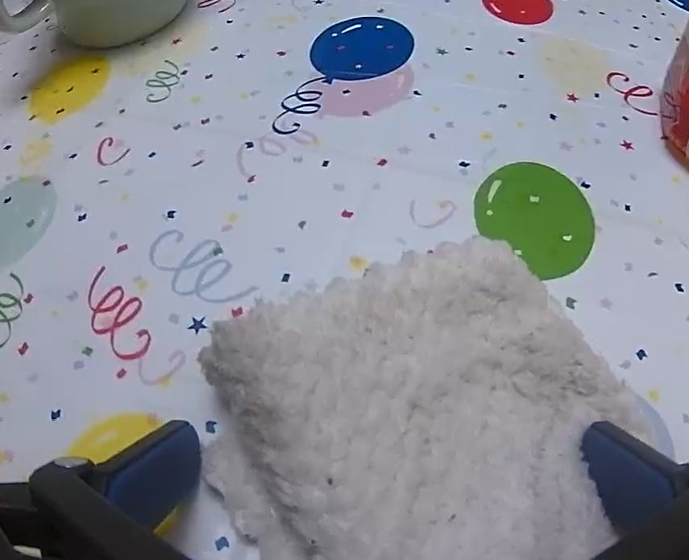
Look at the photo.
- I'm wondering how far the surface at (133, 166) is from the surface at (292, 457). Measure in cm. Tell me briefly.
- approx 13.3 centimeters
- Give the depth of the surface at (134, 542) relative to the camera. Measure in cm. Tell me briefly.
- 6.9 centimeters from the camera.
- How distant is the surface at (14, 472) from the surface at (230, 438) in cm? Tell me briefly.
- Somewhere around 6.7 centimeters.
- i need the depth for the surface at (14, 472)
Measure in cm. Tell me briefly.
- Depth: 14.7 centimeters.
- please estimate depth for the surface at (292, 457)
Measure in cm. Tell me briefly.
- About 13.0 centimeters from the camera.
- For this image, determine the depth of the surface at (537, 284). Measure in cm. Tell me briefly.
- Depth: 14.8 centimeters.
